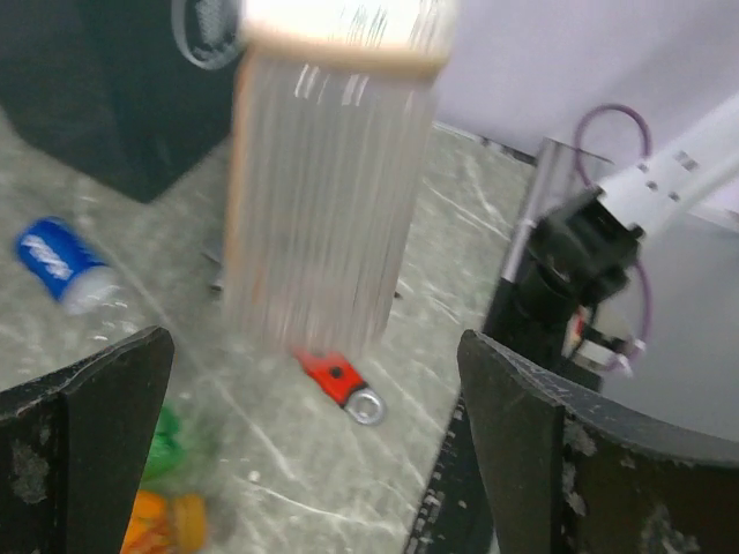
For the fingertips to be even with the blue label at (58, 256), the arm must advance 21 cm.
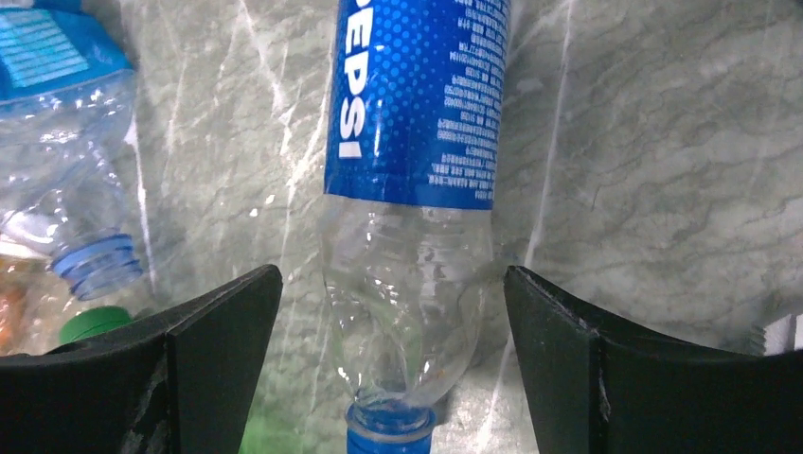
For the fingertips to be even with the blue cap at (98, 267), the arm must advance 2 cm.
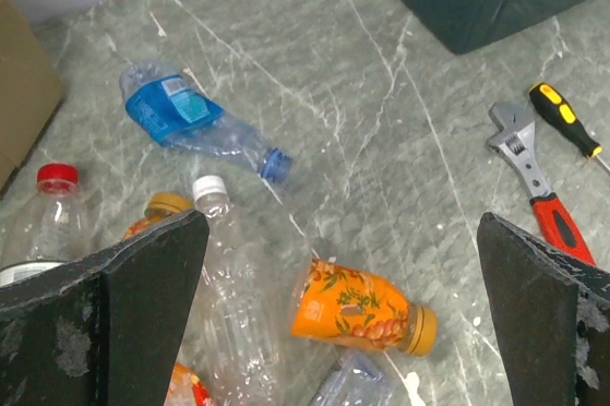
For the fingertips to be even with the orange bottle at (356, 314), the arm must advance 5 cm.
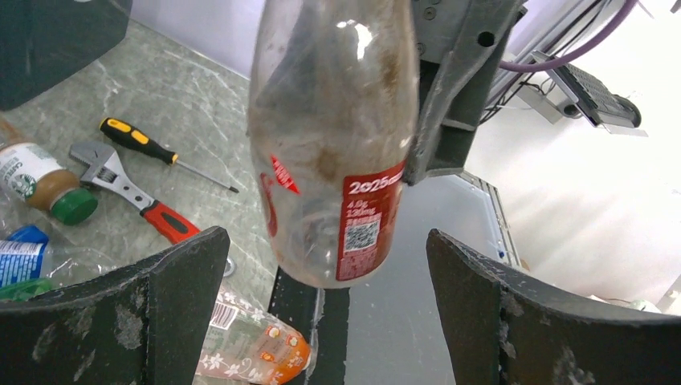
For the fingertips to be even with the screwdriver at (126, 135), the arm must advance 27 cm.
